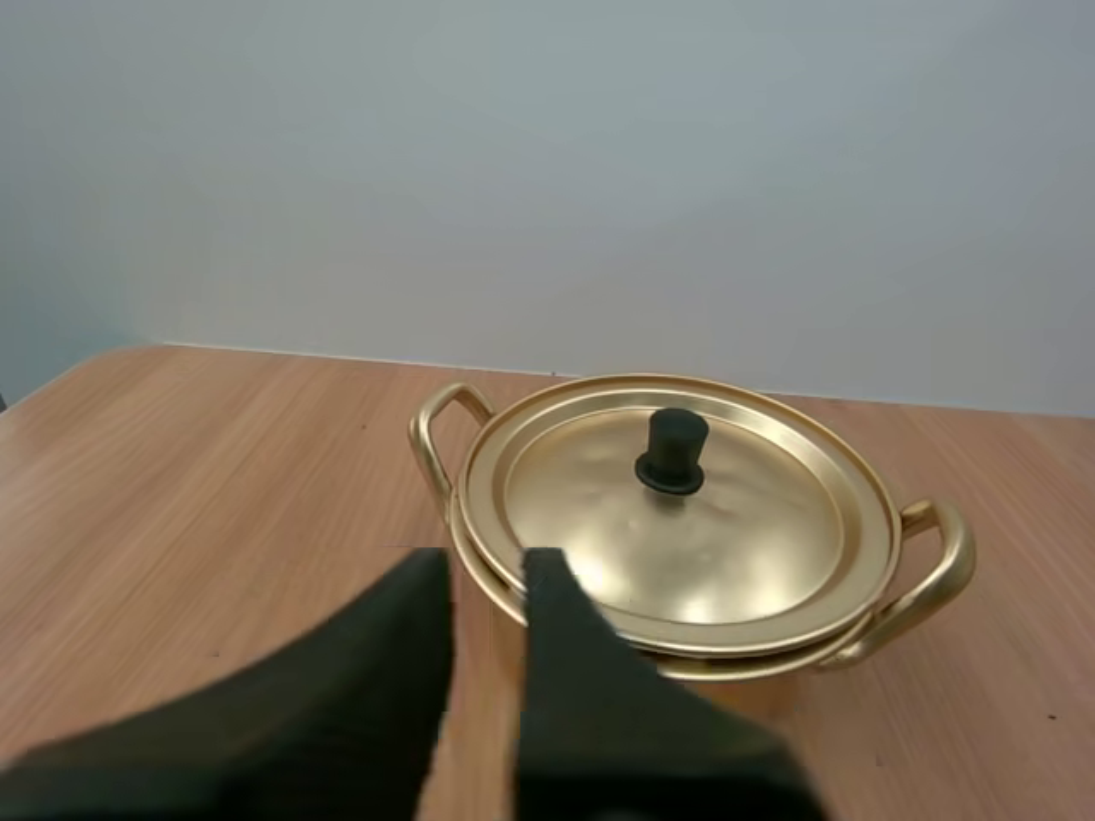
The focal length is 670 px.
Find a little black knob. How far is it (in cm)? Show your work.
Pixel: (673, 450)
Edges: (666, 492), (677, 409)
Size in pixels = √((677 − 666)² + (492 − 409)²) = 84 px
Real size ≈ 3.1 cm
Depth = focal length × real size / size in pixels = 670 × 3.1 / 84 = 24.7 cm
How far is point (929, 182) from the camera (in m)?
0.42
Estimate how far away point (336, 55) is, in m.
0.40
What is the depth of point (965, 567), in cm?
21.0
